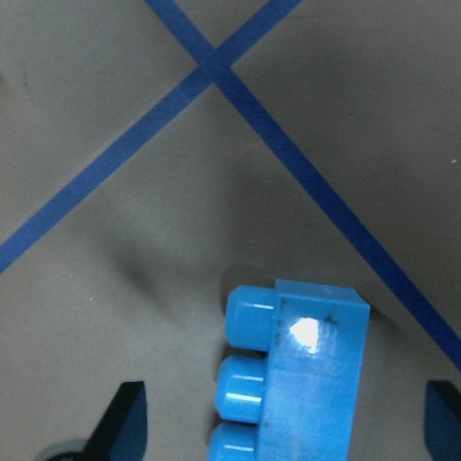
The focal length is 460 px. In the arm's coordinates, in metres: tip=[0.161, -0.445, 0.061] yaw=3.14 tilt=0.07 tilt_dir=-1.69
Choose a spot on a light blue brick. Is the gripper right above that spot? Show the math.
Light blue brick: at (294, 382)
Going straight down, the gripper lands at: (283, 364)
Gap right in the image ~ 0.004 m
Gap up in the image ~ -0.007 m
Image right, in the arm's axes = (cos(yaw), sin(yaw)) = (cos(3.14), sin(3.14)) = (-1.000, 0.002)
Image up, in the arm's axes = (-sin(yaw), cos(yaw)) = (-0.002, -1.000)
Move = gap right * image right + gap up * image up = 0.004 * (-1.000, 0.002) + (-0.007) * (-0.002, -1.000) = (-0.004, 0.007) m
Target = tip + move = (0.161, -0.445) + (-0.004, 0.007) = (0.157, -0.438) m
Length of the move = sqrt((-0.004)**2 + 0.007**2) = 0.008 m
Lined up (within 0.02 m)? 0.008 < 0.02, so yes
